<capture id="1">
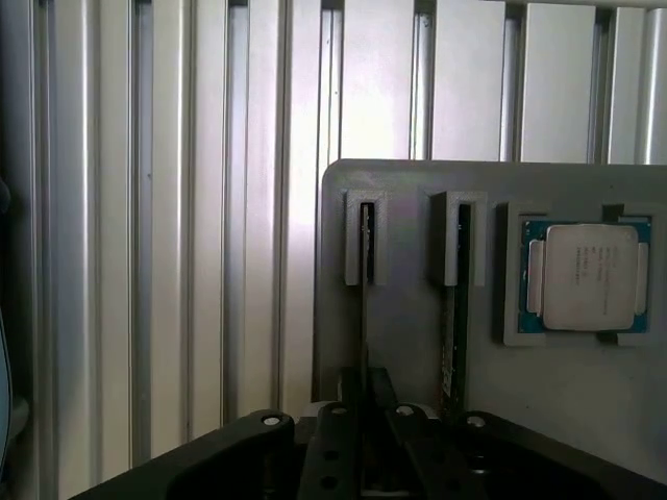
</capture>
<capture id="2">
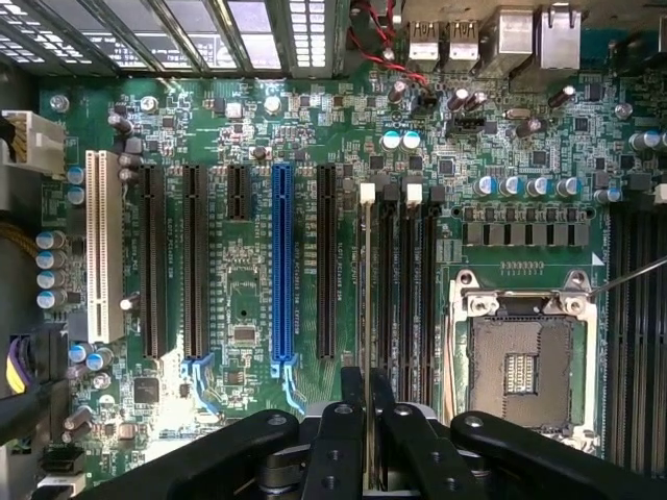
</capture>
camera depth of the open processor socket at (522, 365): 0.199 m
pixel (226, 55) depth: 0.174 m
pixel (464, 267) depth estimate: 0.199 m
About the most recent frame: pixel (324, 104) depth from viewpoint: 0.195 m
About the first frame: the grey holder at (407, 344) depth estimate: 0.174 m
